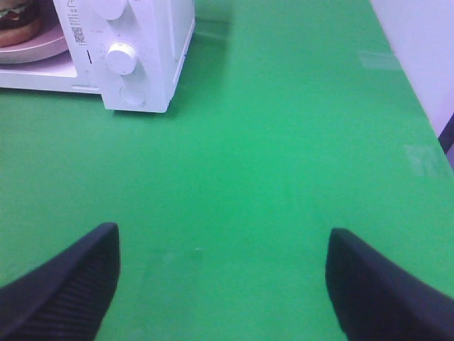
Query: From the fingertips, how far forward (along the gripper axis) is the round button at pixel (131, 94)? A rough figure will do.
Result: roughly 39 cm
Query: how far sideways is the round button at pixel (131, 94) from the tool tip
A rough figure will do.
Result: 12 cm to the left
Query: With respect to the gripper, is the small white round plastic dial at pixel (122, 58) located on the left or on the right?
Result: left
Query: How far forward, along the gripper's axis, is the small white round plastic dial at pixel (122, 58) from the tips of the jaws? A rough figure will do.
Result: roughly 35 cm
